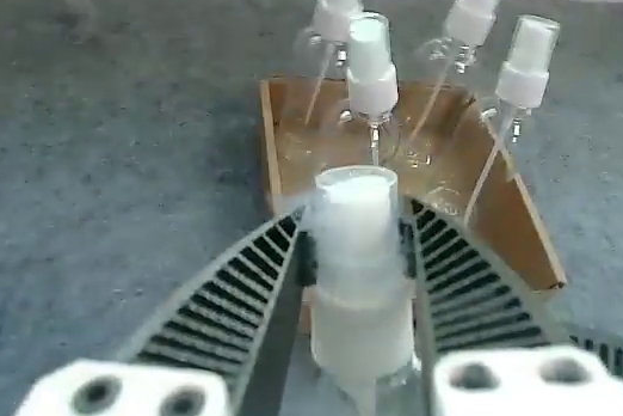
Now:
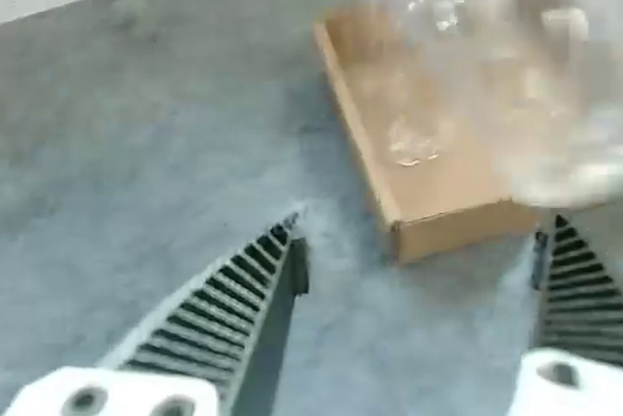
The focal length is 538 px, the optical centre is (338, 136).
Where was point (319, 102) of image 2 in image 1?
[243, 154]
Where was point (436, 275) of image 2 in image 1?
hidden
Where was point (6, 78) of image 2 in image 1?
out of view
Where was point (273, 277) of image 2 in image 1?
on the gripper
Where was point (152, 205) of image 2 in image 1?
[48, 212]
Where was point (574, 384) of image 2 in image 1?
on the gripper
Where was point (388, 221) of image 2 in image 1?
hidden
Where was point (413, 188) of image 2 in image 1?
hidden
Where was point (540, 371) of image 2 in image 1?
on the gripper
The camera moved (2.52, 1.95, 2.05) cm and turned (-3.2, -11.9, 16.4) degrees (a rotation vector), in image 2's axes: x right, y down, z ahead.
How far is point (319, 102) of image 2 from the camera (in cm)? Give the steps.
Same point in image 1: (243, 154)
Lens distortion: small
Corrected for the turn = (243, 154) rotated by (3.2, 11.9, -16.4) degrees = (359, 134)
Shift in x = 359 - 319 = 40 px
Pixels from centre = 359 - 338 = 21 px
Depth = (focal length * move right - pixels from centre * move ahead) / shift = (538 * 2.52 - 21 * 2.05) / 40 = (1355.76 - 43.05) / 40 = 1312.71 / 40 = 32.8 cm
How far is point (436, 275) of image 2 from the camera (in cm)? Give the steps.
Same point in image 1: hidden, so can't triangulate
Depth by eye: about 25.3 cm
